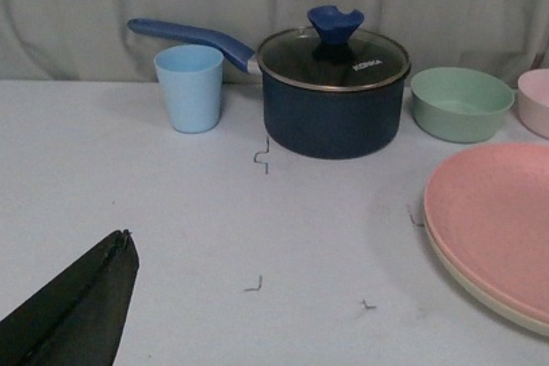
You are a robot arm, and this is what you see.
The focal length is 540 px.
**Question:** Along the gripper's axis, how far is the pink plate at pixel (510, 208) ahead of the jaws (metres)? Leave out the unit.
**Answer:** 0.31

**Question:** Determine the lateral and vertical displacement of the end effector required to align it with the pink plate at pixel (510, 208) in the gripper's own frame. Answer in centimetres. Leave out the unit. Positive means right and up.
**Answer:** (19, -25)

